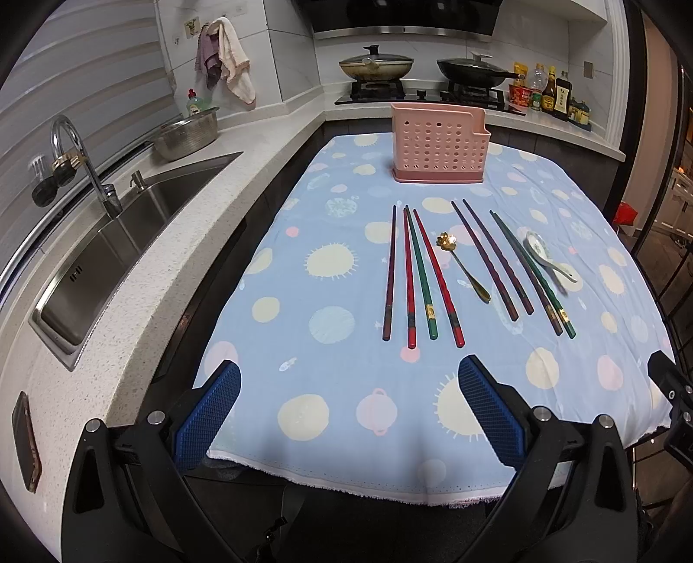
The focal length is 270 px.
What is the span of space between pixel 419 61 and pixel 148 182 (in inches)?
52.55

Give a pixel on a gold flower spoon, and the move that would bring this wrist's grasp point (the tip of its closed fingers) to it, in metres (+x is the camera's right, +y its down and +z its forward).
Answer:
(479, 290), offset (0.153, -0.024, 0.150)

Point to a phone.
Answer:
(26, 442)

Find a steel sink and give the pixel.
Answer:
(108,256)

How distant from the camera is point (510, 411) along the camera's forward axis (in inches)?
2.61

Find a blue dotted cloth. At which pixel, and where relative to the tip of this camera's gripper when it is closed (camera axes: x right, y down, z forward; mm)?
(338, 390), offset (-8, 64, 95)

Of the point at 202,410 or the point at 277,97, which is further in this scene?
the point at 277,97

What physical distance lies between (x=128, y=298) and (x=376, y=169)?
1.606 feet

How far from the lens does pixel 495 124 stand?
0.70 metres

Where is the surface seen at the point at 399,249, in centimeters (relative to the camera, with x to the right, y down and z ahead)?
(6.9, -4.1, 34.4)

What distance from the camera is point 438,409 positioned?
0.20 meters

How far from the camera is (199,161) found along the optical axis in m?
0.58

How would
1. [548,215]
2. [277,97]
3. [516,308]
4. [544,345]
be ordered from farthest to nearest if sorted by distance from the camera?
1. [277,97]
2. [548,215]
3. [516,308]
4. [544,345]

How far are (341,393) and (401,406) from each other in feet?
0.18

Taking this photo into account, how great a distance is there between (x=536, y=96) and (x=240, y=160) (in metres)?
1.38

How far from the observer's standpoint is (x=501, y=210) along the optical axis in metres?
0.39

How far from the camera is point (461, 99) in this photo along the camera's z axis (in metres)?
0.82

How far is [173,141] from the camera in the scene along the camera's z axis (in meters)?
0.62

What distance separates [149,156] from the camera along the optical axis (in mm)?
673

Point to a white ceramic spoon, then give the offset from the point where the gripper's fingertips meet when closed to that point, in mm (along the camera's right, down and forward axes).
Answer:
(545, 260), offset (272, -63, 161)

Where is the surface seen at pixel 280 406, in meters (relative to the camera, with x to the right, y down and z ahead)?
(-0.061, 0.114, 0.219)

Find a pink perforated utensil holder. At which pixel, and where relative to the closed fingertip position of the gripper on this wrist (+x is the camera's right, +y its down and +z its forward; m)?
[440,145], offset (0.165, -0.274, 0.278)
